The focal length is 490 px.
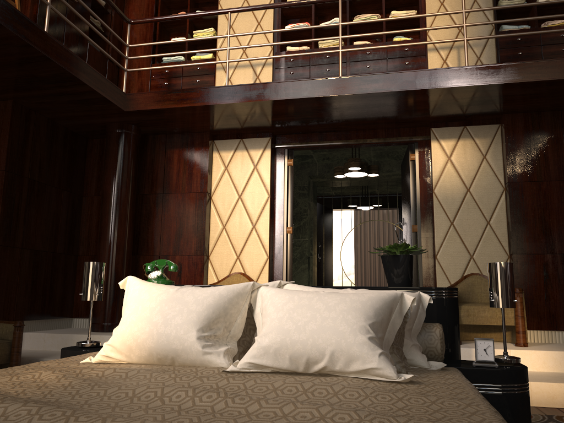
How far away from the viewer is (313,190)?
6.39 m

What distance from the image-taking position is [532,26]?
4.63 meters

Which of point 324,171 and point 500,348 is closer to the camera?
point 500,348

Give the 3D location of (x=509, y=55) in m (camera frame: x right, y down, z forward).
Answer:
(2.08, -1.42, 4.47)

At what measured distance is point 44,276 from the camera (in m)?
4.41

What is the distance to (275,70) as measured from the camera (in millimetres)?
4950

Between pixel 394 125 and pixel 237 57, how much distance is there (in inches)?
69.0

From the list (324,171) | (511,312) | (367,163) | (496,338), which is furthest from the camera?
(324,171)

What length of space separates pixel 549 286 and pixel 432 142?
155 centimetres

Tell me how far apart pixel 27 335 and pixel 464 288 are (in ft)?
12.1

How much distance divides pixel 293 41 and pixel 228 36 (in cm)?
59

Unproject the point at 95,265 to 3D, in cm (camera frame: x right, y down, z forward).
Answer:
(-88, 25, 229)

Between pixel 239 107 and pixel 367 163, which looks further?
pixel 367 163

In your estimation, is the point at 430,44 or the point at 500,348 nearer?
the point at 500,348

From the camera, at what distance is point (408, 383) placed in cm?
133

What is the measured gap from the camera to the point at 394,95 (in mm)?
3895

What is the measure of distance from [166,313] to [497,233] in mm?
3414

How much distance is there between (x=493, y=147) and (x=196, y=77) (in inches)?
118

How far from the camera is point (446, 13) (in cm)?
388

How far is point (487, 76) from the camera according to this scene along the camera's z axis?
12.1 ft

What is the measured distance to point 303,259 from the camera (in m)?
6.11

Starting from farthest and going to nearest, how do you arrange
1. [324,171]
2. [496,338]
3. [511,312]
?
1. [324,171]
2. [496,338]
3. [511,312]

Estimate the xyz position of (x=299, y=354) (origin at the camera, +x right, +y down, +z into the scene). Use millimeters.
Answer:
(51, 418, 1423)
